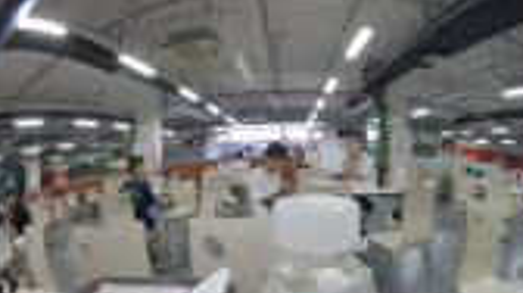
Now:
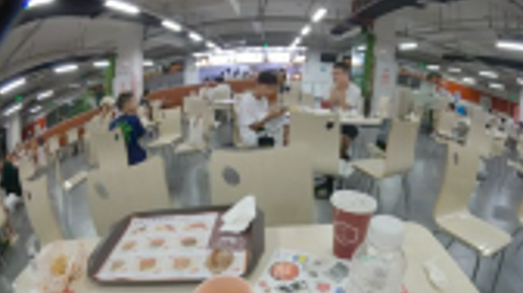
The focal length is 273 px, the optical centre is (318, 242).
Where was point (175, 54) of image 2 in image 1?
[196, 127]
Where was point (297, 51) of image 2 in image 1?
[314, 127]
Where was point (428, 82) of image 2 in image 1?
[442, 149]
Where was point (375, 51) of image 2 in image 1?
[388, 121]
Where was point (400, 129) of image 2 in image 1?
[415, 195]
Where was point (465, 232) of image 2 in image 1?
out of view
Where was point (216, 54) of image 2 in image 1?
[236, 129]
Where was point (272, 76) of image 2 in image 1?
[282, 148]
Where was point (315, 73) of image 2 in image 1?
[333, 150]
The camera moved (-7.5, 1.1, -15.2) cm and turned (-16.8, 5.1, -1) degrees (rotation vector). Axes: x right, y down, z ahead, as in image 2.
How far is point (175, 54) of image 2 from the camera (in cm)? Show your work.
Match in image 1: (196, 127)
Lens distortion: too large to triangulate
Estimated depth ≈ 544.4 cm
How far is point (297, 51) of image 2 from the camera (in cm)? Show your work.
Match in image 1: (314, 127)
Lens distortion: too large to triangulate
Estimated depth ≈ 643.6 cm
